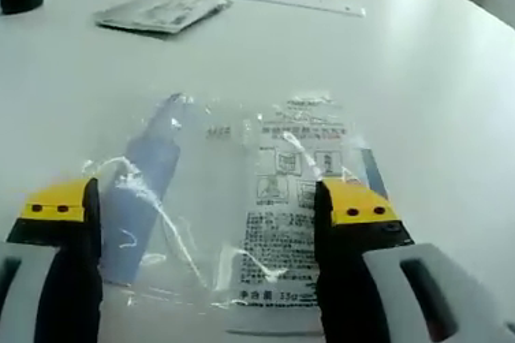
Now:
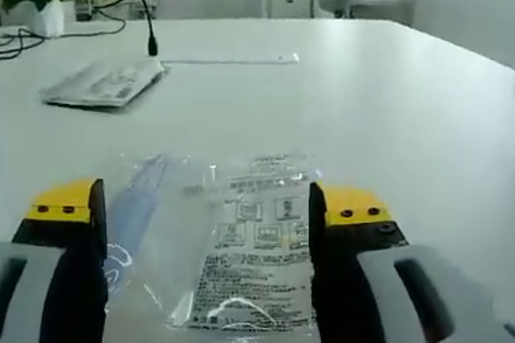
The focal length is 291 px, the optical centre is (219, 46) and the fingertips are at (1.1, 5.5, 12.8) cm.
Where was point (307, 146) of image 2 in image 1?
[353, 100]
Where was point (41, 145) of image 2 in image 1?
[84, 65]
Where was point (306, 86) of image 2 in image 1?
[366, 42]
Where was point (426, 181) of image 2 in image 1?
[465, 169]
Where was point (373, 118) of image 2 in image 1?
[429, 87]
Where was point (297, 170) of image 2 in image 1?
[337, 120]
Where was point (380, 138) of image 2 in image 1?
[431, 110]
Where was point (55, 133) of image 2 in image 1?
[102, 56]
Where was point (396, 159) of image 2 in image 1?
[442, 137]
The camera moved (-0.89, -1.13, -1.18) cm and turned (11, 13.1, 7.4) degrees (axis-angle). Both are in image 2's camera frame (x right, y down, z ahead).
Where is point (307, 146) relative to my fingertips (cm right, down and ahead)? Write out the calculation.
In image 1: (353, 100)
Lens distortion: too large to triangulate
Depth by eye ~ 22.2 cm
Right of the camera ~ 7.3 cm
Down from the camera ~ 8.3 cm
From the fingertips = (right, down, depth) - fingertips = (7.3, 8.3, 22.2) - (1.1, 5.5, 12.8) = (6.2, 2.8, 9.4) cm
Between the fingers? no
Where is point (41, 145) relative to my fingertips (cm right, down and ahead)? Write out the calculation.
In image 1: (84, 65)
Lens distortion: too large to triangulate
Depth by eye ~ 21.6 cm
Right of the camera ~ -16.1 cm
Down from the camera ~ 9.0 cm
From the fingertips = (right, down, depth) - fingertips = (-16.1, 9.0, 21.6) - (1.1, 5.5, 12.8) = (-17.2, 3.5, 8.8) cm
Between the fingers? no
